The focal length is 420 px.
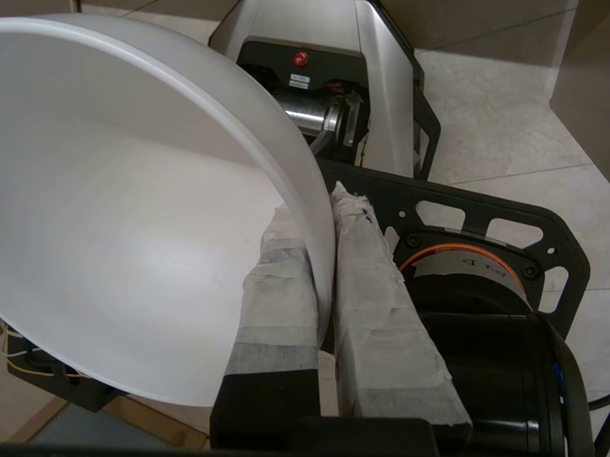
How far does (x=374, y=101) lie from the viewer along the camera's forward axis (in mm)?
844

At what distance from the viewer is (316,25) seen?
81.8 centimetres

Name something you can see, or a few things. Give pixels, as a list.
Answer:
- white bowl (82, 208)

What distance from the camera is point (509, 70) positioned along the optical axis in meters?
0.954

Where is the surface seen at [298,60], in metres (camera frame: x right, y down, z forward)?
(-0.013, -0.337, 0.846)

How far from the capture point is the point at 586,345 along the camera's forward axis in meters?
1.177

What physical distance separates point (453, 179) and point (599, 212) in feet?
1.101

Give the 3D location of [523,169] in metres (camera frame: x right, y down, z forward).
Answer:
(0.525, -0.141, 1.034)

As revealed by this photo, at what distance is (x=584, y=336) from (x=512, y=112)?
65.3 cm

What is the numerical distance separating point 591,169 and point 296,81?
0.701 meters

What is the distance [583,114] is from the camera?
2.157ft

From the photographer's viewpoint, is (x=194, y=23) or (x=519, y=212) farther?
(x=194, y=23)

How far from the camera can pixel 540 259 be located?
31.0cm

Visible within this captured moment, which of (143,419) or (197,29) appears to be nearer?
(197,29)

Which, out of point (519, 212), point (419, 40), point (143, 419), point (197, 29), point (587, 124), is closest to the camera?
point (519, 212)

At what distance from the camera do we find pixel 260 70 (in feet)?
2.888

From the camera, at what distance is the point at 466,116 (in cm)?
102.5

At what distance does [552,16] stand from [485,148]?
0.982 ft
